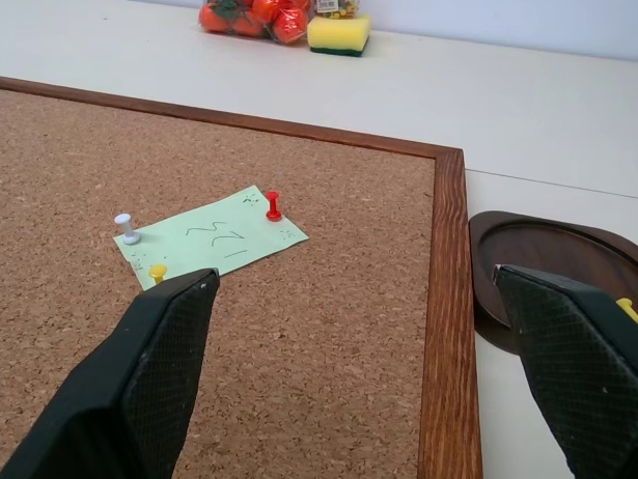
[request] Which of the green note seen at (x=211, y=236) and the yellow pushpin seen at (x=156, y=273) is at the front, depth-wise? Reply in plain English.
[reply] That's the yellow pushpin.
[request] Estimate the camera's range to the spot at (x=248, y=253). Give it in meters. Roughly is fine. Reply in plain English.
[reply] Around 0.18 m.
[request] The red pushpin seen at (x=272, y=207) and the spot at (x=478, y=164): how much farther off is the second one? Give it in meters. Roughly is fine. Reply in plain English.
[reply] by 0.09 m
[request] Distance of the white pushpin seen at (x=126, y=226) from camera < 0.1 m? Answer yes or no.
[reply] no
